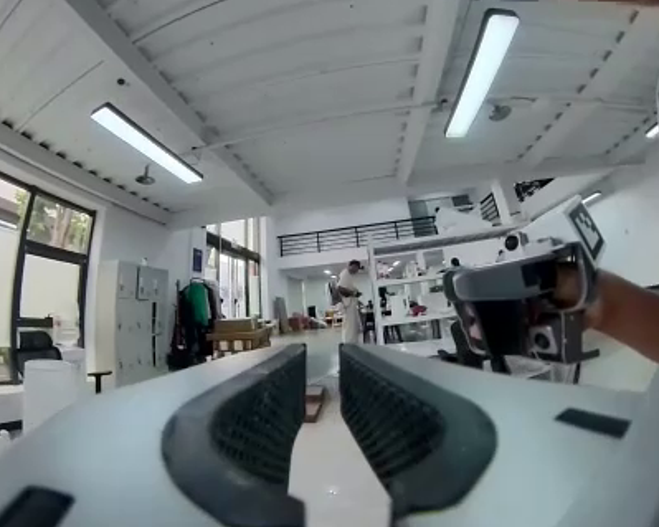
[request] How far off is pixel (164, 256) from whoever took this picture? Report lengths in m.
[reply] approx. 3.748 m
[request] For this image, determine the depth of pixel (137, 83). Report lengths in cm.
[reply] approx. 109.6 cm
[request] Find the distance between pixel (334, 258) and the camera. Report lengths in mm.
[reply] approx. 5645 mm
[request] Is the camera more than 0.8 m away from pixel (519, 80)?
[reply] yes
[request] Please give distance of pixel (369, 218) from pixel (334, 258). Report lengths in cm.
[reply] approx. 123.7 cm
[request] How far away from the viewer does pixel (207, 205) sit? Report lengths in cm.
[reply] approx. 369.5 cm
